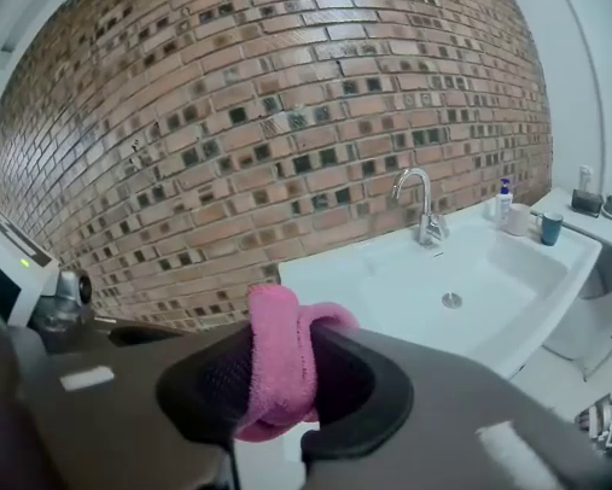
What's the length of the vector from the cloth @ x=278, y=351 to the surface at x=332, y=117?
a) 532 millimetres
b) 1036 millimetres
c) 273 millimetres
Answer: a
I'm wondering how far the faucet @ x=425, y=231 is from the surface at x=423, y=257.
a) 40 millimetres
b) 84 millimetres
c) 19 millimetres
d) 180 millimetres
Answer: b
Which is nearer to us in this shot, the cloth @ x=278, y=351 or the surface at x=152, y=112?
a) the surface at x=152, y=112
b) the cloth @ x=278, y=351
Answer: b
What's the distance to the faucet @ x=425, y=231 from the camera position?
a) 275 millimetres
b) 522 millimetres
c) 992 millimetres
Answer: b
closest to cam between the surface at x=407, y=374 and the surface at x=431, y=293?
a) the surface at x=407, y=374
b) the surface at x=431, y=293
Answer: a
